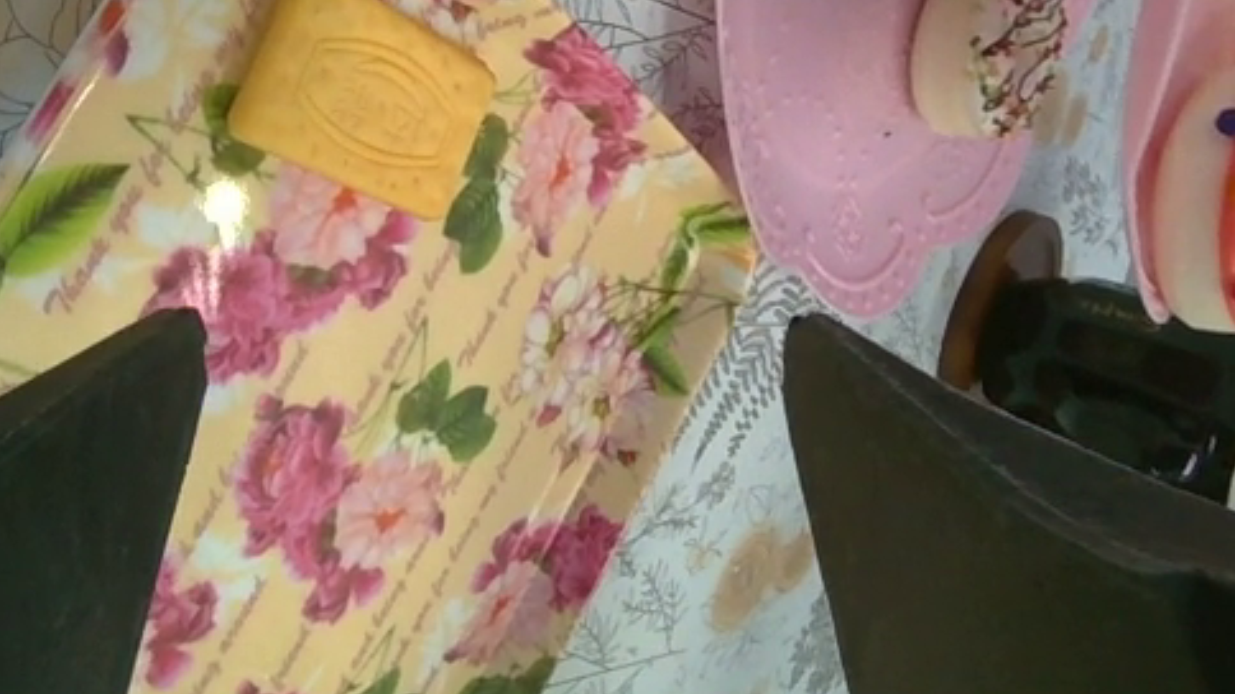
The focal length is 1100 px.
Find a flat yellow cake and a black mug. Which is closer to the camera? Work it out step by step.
Flat yellow cake: pixel (358, 85), depth ≈ 20.9 cm
Black mug: pixel (1134, 373), depth ≈ 45.0 cm
Depths: 20.9 < 45.0
Closer to the camera: flat yellow cake
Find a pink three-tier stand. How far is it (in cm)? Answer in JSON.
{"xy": [853, 77], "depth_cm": 35.9}
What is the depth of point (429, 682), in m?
0.292
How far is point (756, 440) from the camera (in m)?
0.394
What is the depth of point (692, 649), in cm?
40.6
